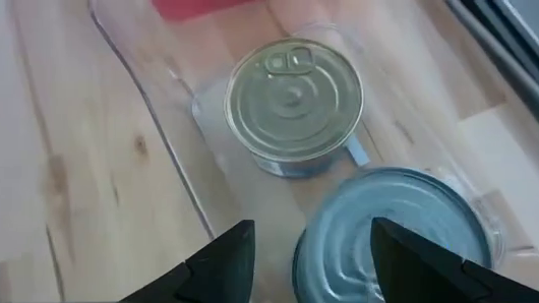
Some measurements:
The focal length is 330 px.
The lid located at 397,193 sits 0.073m from the gripper's fingertips.
The TCP must translate sideways to align with the can located at 293,98, by 0.007m left.
Only counting the approach direction, the can located at 293,98 is forward of the fingertip plane by 0.116m.
